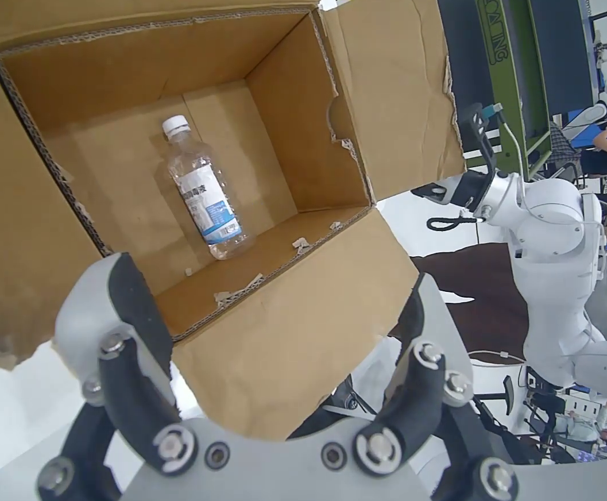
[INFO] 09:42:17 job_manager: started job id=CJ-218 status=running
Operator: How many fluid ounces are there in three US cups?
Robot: Three US cups hold 24 US fluid ounces.
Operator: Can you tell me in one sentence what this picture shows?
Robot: A robot gripper is poised over an open cardboard box with a clear plastic bottle lying inside, and a white robot arm is visible off to the right.
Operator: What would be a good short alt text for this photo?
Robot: Gripper above a bottle in a cardboard box
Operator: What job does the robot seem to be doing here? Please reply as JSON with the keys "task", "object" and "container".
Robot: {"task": "likely picking up or placing an object", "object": "plastic bottle", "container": "open cardboard box"}
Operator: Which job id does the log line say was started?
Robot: The log line says job CJ-218 was started.
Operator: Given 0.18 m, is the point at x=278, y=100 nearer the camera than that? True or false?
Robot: false
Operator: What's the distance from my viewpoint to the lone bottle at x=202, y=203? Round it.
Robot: 0.33 m
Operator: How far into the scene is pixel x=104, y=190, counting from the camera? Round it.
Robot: 0.30 m
